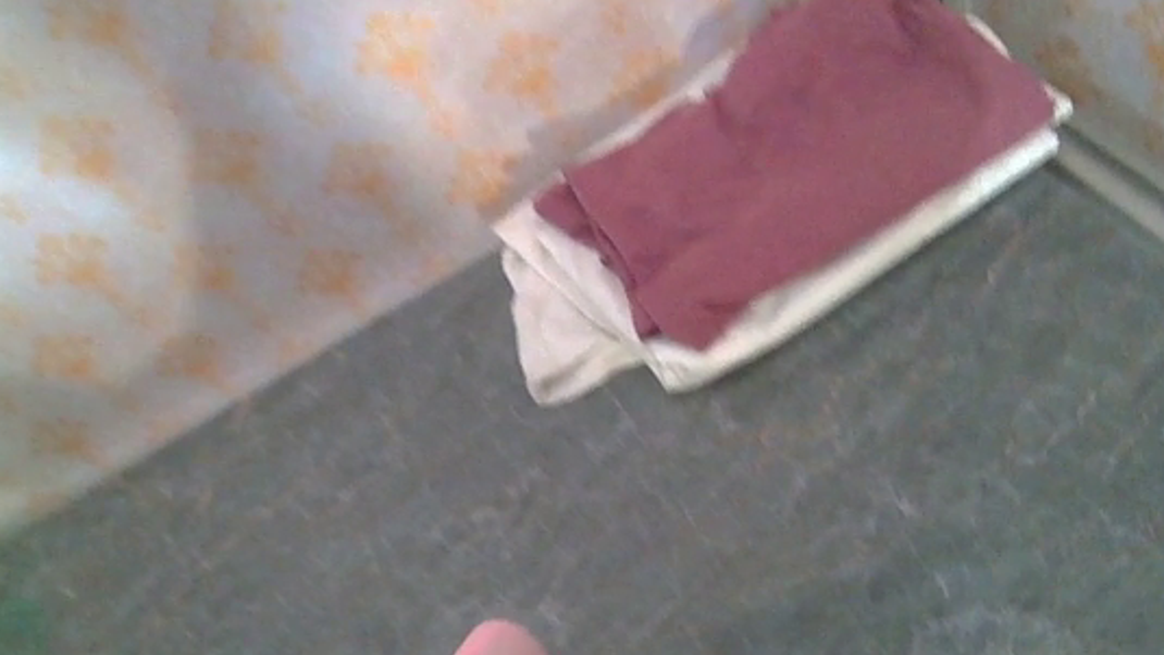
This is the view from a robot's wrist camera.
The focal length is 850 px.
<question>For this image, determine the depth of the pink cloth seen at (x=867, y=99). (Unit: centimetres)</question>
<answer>49.0 centimetres.</answer>
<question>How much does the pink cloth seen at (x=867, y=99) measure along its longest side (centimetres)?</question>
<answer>23.8 centimetres.</answer>
